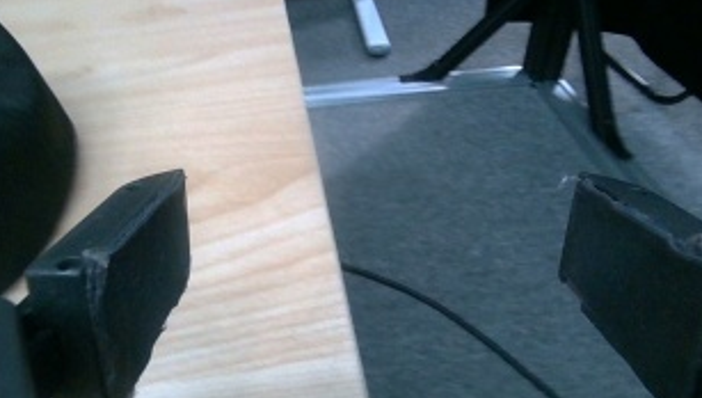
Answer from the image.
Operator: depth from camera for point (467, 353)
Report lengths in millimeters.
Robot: 765 mm
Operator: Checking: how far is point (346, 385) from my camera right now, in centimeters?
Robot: 13.0 cm
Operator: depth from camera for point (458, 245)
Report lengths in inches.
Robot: 36.0 in
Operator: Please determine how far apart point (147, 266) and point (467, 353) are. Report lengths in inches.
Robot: 29.6 in
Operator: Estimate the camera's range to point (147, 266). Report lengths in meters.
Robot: 0.077 m
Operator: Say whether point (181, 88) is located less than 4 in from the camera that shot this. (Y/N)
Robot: N
